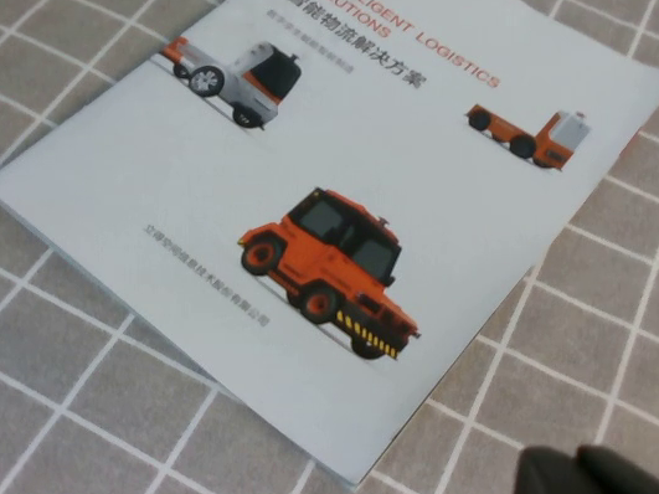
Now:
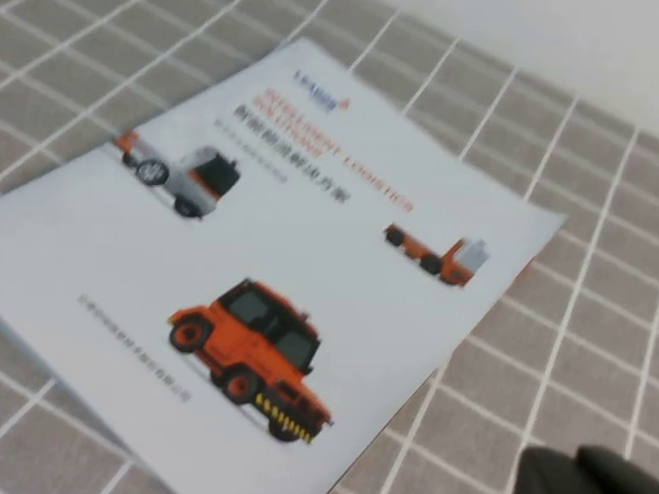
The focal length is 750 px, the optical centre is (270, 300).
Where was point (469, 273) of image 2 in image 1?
[568, 152]
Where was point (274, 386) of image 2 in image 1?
[355, 301]
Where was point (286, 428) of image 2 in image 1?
[369, 345]
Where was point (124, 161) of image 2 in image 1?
[176, 73]
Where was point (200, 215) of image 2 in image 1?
[261, 124]
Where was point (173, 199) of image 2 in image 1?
[231, 109]
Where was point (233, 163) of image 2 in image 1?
[293, 58]
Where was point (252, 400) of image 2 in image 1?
[332, 318]
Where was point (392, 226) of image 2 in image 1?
[476, 108]
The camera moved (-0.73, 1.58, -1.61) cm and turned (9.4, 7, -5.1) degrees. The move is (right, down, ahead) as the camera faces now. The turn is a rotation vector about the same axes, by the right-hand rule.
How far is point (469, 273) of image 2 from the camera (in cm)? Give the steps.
In image 1: (568, 152)
Lens distortion: small
Corrected for the turn = (568, 152) rotated by (-9.4, -7, 5.1) degrees = (468, 302)
Disparity in y = 302 - 273 = 29 px
Pixels from centre = 302 - 300 = 2 px
Depth = (focal length · move down - pixels from centre · move ahead) / disparity = (750 · 1.58 - 2 · (-1.61)) / 29 = (1185 - (-3.22)) / 29 = 1188.22 / 29 = 41.0 cm
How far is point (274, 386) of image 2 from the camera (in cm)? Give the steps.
In image 1: (355, 301)
Lens distortion: small
Corrected for the turn = (355, 301) rotated by (-9.4, -7, 5.1) degrees = (258, 428)
Disparity in y = 428 - 386 = 42 px
Pixels from centre = 428 - 300 = 128 px
Depth = (focal length · move down - pixels from centre · move ahead) / disparity = (750 · 1.58 - 128 · (-1.61)) / 42 = (1185 - (-206.08)) / 42 = 1391.08 / 42 = 33.1 cm
